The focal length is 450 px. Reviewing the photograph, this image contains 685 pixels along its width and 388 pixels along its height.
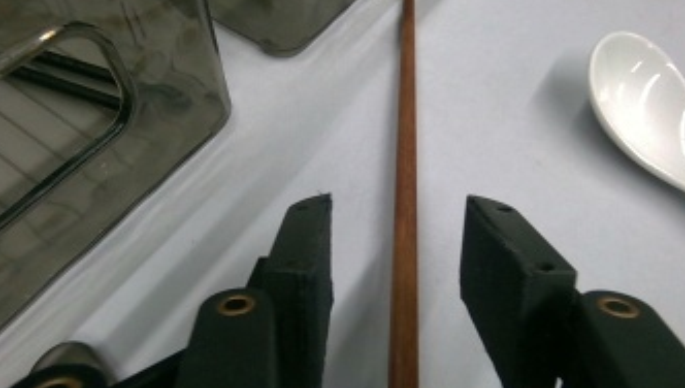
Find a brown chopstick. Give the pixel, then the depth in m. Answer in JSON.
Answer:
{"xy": [403, 164], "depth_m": 0.150}

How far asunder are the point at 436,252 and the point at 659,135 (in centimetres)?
9.0

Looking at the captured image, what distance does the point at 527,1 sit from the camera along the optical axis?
0.653 feet

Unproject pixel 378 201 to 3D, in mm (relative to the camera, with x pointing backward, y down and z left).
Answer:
(-145, 2, -12)

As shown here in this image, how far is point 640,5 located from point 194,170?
210 mm

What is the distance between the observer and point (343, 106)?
16.3cm

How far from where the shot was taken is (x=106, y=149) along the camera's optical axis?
0.377 ft

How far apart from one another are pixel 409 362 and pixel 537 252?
59 millimetres

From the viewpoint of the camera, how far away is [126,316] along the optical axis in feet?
0.404

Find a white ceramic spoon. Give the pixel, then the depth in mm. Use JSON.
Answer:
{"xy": [665, 128], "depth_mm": 150}

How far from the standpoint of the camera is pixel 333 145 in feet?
0.507

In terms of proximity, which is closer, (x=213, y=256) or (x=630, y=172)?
(x=213, y=256)

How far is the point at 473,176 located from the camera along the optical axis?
0.151m

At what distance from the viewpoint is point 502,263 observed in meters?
0.077

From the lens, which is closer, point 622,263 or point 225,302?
point 225,302

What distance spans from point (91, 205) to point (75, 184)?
10 millimetres

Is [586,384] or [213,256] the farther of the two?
[213,256]

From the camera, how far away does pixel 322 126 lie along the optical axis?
6.23 inches

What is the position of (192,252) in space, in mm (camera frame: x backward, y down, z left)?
(-133, 17, 44)
